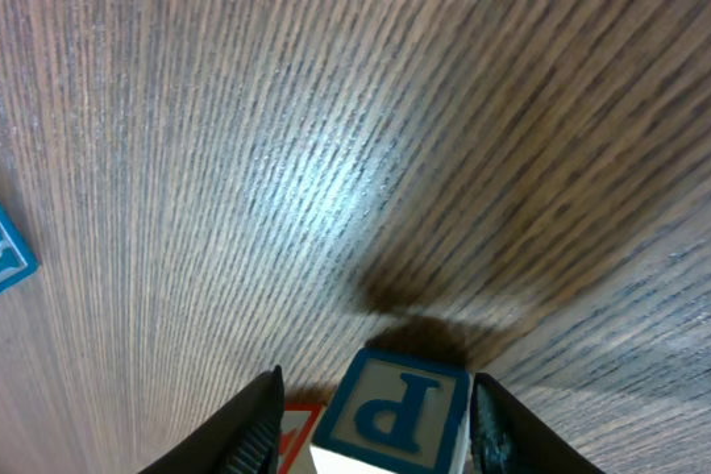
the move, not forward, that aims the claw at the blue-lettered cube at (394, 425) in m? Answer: 0.004 to the right, 0.004 down
